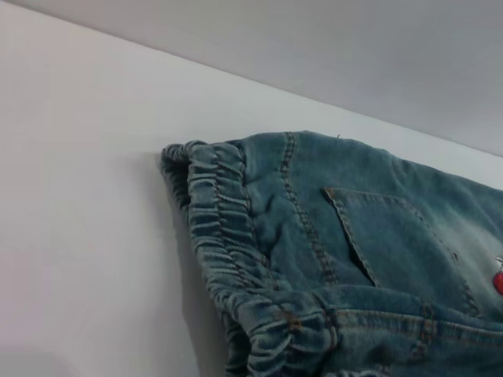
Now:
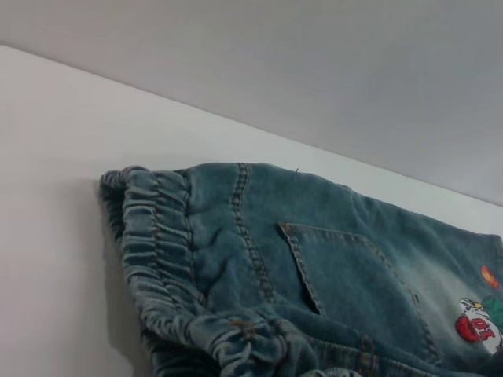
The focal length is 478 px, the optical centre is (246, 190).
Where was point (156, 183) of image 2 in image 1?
[216, 156]
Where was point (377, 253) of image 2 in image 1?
[416, 214]
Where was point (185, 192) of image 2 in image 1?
[241, 163]
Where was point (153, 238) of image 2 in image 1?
[216, 208]
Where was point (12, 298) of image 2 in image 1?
[101, 262]
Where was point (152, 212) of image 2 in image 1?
[213, 184]
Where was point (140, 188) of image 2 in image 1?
[202, 162]
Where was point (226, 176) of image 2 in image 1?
[275, 145]
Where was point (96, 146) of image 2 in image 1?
[153, 121]
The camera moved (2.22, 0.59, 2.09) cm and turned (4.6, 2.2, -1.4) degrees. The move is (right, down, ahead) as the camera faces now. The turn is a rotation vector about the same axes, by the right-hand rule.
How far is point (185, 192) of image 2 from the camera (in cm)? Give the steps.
In image 1: (241, 163)
Lens distortion: small
Without the rotation = (241, 163) rotated by (-4.6, -2.2, 1.4) degrees = (223, 201)
Parallax in x = 223 - 185 = 38 px
Pixels from centre = 223 - 246 = -23 px
Depth = (focal length * move right - pixels from centre * move ahead) / parallax = (478 * 2.22 - (-23) * 2.09) / 38 = (1061.16 - (-48.07)) / 38 = 1109.23 / 38 = 29.2 cm
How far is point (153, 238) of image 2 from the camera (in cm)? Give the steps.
In image 1: (216, 208)
Lens distortion: small
Without the rotation = (216, 208) rotated by (-4.6, -2.2, 1.4) degrees = (196, 246)
Parallax in x = 196 - 153 = 43 px
Pixels from centre = 196 - 246 = -50 px
Depth = (focal length * move right - pixels from centre * move ahead) / parallax = (478 * 2.22 - (-50) * 2.09) / 43 = (1061.16 - (-104.5)) / 43 = 1165.66 / 43 = 27.1 cm
